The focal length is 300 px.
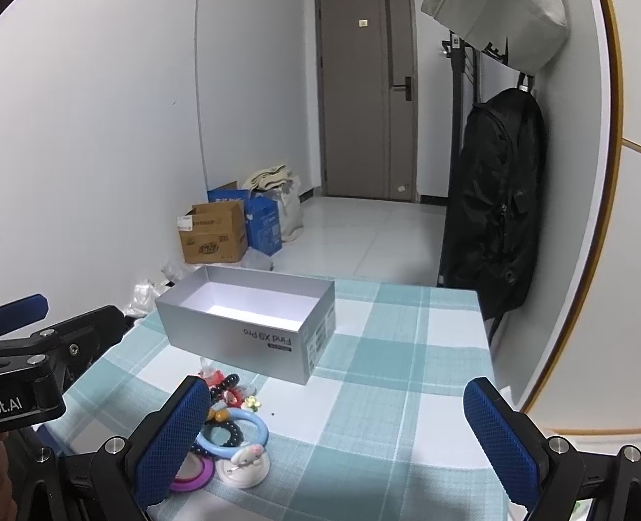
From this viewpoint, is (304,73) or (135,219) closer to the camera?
(135,219)

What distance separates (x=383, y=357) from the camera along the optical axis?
29.3 centimetres

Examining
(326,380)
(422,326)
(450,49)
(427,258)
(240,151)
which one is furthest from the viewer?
(240,151)

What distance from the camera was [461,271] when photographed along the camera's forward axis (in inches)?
21.22

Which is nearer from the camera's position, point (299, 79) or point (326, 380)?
point (326, 380)

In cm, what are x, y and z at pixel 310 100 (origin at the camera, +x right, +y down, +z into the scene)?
(-9.9, -138.3, 237.6)

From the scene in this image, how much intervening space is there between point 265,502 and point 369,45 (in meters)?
2.754

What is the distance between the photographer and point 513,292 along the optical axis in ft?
1.575

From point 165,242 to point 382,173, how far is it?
1.868m

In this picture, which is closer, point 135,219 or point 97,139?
point 97,139

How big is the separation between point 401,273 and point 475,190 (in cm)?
91.8

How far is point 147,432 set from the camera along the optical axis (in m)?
0.064

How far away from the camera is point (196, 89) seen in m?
1.213

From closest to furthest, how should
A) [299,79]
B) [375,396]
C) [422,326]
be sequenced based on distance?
[375,396] → [422,326] → [299,79]

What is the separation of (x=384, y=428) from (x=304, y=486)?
0.081 m

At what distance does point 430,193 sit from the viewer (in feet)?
7.886

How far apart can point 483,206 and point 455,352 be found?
11.29 inches

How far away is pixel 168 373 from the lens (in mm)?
282

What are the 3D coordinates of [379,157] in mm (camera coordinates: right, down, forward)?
(485, -880, 2440)

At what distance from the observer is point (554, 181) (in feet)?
1.248

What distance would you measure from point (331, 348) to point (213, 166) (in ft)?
4.598

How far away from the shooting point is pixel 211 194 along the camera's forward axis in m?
1.433

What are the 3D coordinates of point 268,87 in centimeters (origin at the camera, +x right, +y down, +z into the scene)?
(-36.1, -117.1, 179.8)
